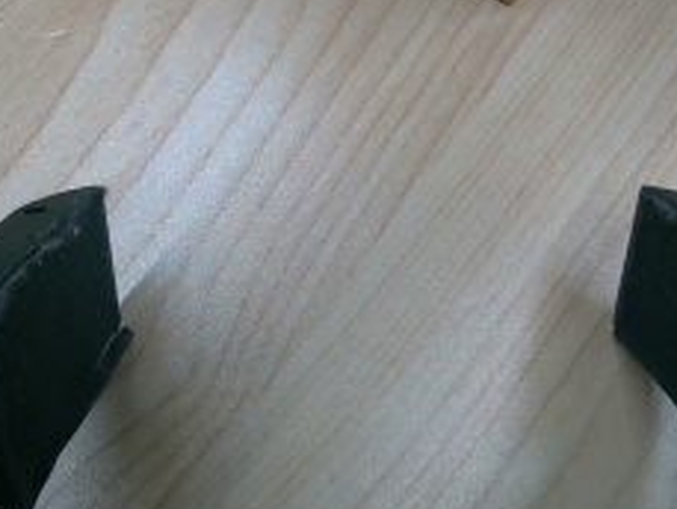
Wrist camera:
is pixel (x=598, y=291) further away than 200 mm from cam No
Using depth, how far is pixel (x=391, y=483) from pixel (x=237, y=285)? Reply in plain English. They're about 38 mm apart.
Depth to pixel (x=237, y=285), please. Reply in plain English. 103 mm or so.
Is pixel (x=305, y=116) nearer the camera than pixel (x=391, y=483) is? No
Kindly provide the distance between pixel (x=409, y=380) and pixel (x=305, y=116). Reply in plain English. approx 50 mm
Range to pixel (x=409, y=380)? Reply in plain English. Estimated at 98 mm.
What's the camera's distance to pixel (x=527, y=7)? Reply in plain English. Estimated at 128 mm.
